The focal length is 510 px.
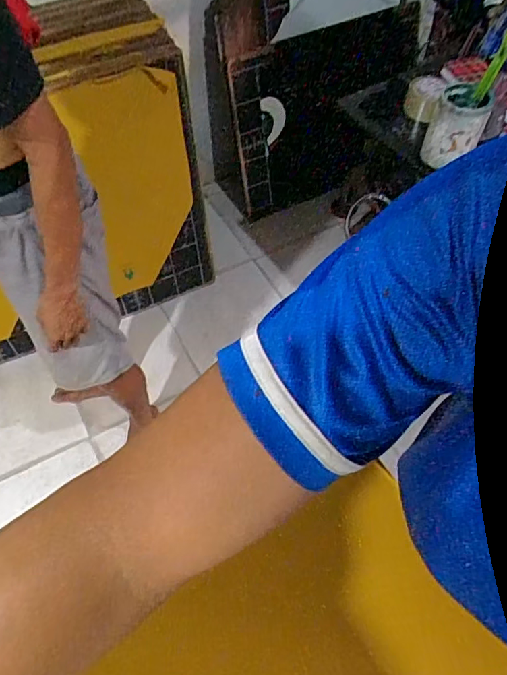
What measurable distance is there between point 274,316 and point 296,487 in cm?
8.3

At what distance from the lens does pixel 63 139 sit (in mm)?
799

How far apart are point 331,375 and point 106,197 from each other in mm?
1523

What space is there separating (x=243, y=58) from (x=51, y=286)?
1279 mm

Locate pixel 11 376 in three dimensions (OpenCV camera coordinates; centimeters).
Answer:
(-83.4, 13.4, 173.1)

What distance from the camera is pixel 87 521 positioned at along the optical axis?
0.225m

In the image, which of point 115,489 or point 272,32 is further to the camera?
point 272,32

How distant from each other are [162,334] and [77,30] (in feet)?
3.070

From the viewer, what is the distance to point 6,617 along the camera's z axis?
0.208 m

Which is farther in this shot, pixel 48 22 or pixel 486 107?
pixel 48 22

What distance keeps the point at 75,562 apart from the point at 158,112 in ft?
4.874

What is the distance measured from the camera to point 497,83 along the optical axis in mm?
982

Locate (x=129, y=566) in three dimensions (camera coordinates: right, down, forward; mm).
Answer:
(-56, 105, 227)

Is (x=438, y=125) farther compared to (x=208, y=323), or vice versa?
(x=208, y=323)

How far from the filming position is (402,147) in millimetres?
1224

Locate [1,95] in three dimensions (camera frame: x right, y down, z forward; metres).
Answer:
(-0.343, -0.329, 0.696)

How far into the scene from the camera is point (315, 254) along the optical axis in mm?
2111

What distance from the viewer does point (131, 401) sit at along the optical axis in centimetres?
142.2

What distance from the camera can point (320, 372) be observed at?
0.230 m

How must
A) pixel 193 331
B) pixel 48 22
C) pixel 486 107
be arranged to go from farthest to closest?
pixel 193 331 → pixel 48 22 → pixel 486 107

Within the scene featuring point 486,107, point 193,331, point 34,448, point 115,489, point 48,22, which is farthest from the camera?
point 193,331

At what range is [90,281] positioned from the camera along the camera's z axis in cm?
97.2

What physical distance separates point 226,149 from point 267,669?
72.52 inches
